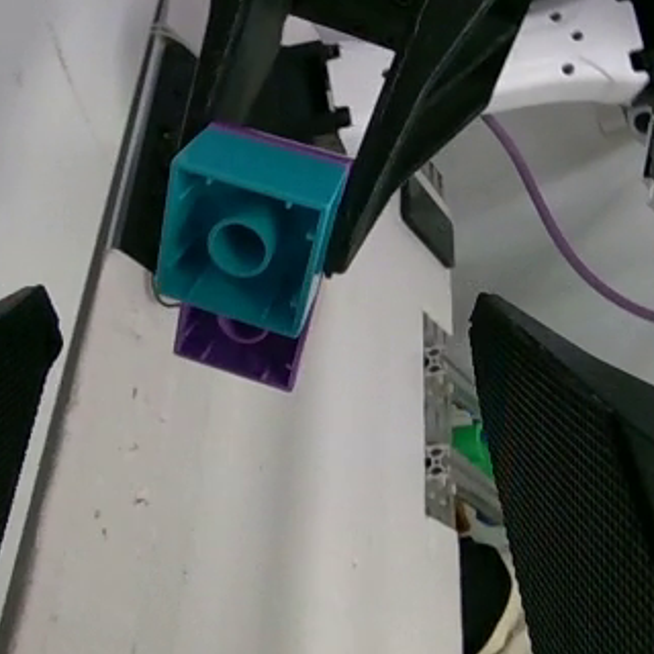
is the small teal brick at (254, 199) too far away for the fingertips if they can only reach 0.01 m?
A) Yes B) No
Answer: A
Which direction on screen, down or up, brings the purple brick at (248, 352) to the small teal brick at (254, 199)?
A) up B) down
Answer: A
